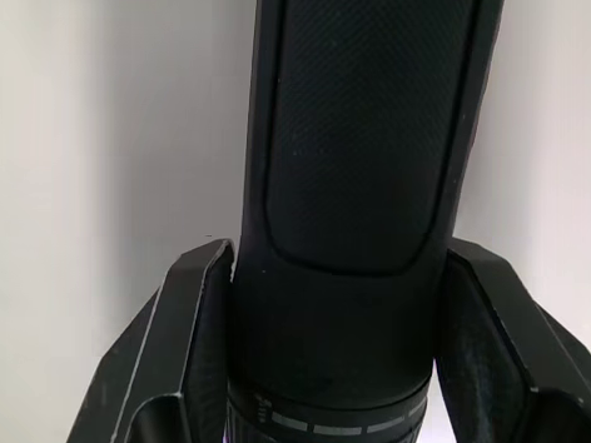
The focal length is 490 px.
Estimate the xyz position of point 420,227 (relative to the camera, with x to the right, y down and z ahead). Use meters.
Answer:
(0.019, 0.001, 0.074)

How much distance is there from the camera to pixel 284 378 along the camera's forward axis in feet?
0.265

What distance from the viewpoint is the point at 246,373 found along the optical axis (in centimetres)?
8.5

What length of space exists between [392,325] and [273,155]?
0.032 m

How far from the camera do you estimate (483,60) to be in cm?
6.8

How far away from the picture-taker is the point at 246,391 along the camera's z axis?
0.086 metres

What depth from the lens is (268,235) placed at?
7.6 centimetres

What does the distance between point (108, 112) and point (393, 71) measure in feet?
0.269

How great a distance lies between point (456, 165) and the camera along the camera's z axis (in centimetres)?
7.2

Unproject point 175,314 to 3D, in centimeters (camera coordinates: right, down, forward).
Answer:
(-1.6, 1.3, 6.9)

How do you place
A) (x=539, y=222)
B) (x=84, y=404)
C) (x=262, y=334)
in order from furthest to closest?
1. (x=539, y=222)
2. (x=262, y=334)
3. (x=84, y=404)

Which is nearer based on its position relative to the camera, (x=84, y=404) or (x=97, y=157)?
(x=84, y=404)

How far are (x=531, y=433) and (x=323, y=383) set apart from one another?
3.1 centimetres

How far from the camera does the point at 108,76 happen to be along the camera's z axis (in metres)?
0.120

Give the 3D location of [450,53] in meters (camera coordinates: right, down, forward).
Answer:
(0.021, -0.023, 0.066)

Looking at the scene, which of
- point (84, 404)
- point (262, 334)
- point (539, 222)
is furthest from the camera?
point (539, 222)

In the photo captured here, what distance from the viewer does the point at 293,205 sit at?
73mm

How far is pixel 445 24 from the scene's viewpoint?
0.065 metres

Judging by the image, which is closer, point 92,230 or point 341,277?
point 341,277

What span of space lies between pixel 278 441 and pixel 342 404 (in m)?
0.014

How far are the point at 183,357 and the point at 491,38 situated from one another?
0.195 ft

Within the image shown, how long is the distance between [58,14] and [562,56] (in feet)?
0.375

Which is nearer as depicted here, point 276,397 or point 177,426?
point 177,426
